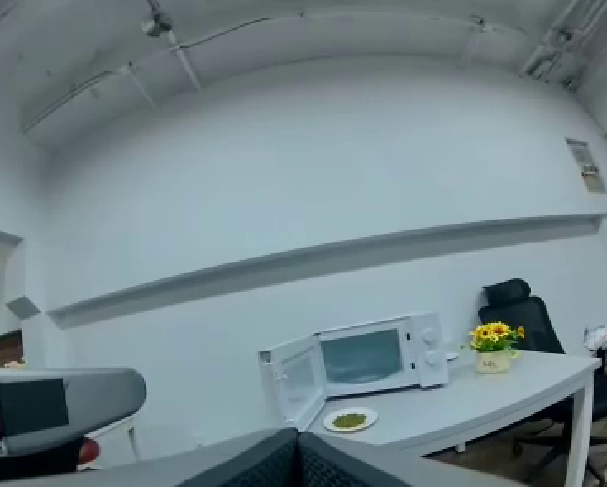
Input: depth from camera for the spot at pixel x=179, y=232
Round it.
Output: 157 cm
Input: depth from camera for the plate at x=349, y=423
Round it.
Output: 54 cm
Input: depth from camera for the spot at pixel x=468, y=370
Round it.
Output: 76 cm
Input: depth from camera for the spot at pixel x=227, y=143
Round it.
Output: 175 cm
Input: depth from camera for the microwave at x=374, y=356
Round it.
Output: 101 cm
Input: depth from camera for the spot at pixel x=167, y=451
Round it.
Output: 124 cm
